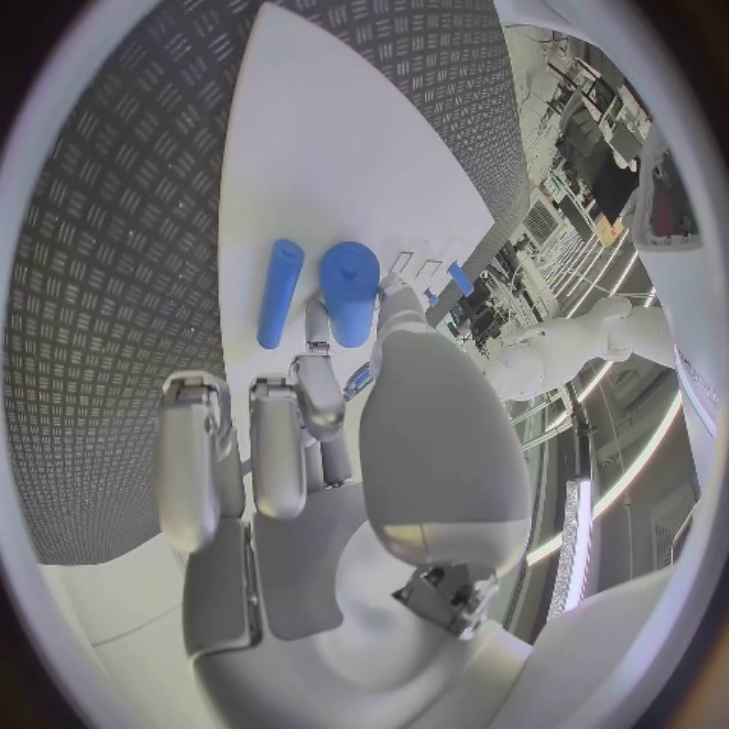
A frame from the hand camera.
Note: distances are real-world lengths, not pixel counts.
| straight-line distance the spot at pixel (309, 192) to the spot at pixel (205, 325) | 2.9 inches |
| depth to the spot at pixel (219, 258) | 2.8 inches |
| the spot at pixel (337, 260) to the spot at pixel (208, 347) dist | 3.4 inches |
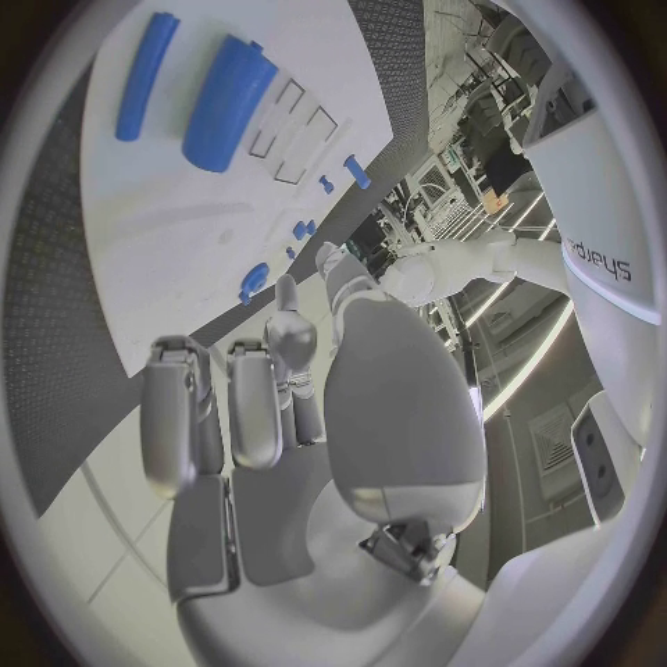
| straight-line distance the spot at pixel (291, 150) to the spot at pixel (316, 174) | 2.9 inches |
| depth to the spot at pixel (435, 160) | 66.4 inches |
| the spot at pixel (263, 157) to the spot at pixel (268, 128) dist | 1.0 inches |
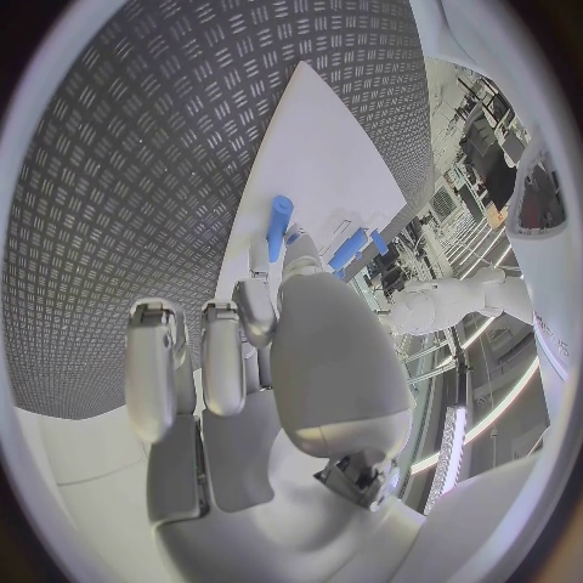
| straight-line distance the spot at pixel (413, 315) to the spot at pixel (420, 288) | 3.5 inches |
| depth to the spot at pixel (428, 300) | 12.0 inches |
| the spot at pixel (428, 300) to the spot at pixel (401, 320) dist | 3.1 inches |
